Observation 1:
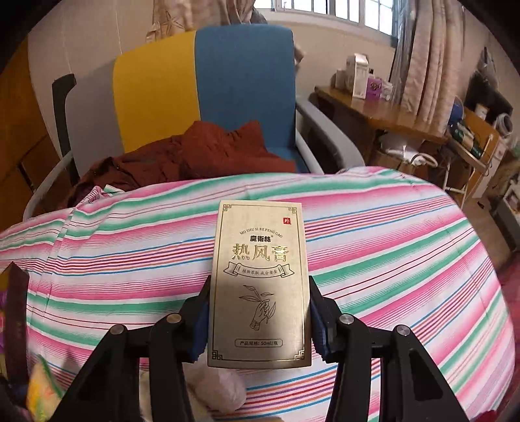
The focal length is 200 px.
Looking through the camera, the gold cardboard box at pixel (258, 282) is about 4 in away.
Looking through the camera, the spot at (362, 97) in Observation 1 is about 28 in away.
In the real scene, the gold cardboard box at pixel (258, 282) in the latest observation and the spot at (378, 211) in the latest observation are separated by 10 in, point to point.
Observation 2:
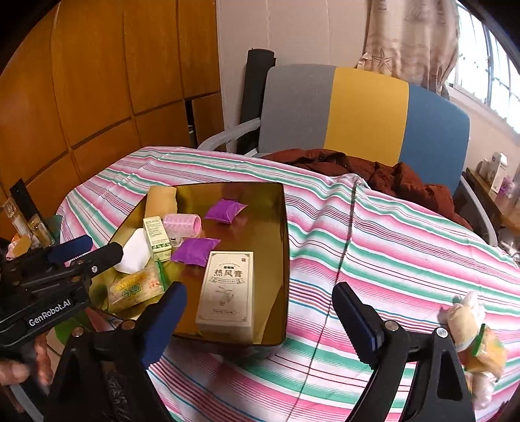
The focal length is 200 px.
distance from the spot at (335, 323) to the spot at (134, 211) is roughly 15 in
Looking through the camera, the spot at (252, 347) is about 6 in away.
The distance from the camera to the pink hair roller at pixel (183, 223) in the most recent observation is 12 in.
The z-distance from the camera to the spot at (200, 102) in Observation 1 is 25 in.
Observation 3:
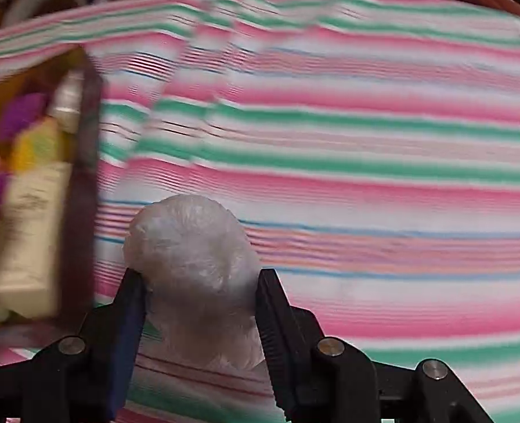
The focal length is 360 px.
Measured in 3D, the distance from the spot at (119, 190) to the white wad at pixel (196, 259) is 7 in.
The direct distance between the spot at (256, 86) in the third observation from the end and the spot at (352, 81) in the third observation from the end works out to 19 in.
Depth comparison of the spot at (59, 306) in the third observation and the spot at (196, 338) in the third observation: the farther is the spot at (59, 306) in the third observation.
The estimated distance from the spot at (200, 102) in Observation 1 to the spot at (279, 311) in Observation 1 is 31 in.
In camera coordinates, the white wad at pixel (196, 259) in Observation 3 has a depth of 5 in.
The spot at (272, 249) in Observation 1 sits 4 in from the camera.
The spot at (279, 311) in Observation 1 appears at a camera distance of 4 in.
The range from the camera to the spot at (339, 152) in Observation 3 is 10 in.
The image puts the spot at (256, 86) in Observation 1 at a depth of 24 in.
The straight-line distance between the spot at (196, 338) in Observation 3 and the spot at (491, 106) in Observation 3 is 12 in.
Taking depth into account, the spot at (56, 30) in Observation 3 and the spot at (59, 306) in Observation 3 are 18 in apart.
